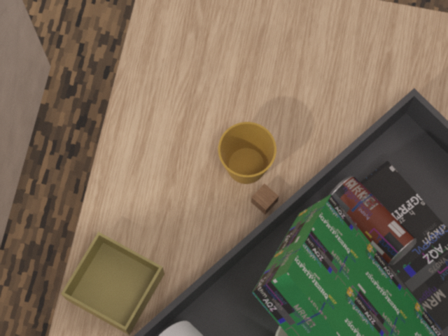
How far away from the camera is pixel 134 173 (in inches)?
60.40

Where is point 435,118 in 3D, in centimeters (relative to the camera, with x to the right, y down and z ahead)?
(31.1, -7.2, 148.4)

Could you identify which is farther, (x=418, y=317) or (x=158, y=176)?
(x=158, y=176)

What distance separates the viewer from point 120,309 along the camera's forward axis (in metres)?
1.469

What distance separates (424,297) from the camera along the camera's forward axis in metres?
1.443

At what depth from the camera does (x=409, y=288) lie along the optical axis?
1446mm

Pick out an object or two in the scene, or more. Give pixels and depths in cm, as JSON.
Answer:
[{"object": "cup", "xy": [247, 151], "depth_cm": 153.9}, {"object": "block", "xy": [264, 199], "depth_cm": 149.1}]

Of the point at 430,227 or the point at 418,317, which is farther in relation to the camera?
the point at 430,227

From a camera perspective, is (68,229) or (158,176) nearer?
(158,176)

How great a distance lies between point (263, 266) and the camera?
148.8 centimetres

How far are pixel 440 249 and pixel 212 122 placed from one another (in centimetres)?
39.3

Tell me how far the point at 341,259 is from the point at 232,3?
1.747ft

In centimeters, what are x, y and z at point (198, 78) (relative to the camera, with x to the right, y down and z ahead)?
(-4.0, -13.9, 158.0)

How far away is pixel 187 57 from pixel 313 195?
296 mm

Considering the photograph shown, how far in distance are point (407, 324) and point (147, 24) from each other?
2.087ft

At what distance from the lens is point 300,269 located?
119.0 cm

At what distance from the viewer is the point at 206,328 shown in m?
1.461

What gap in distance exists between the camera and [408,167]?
1.532 metres
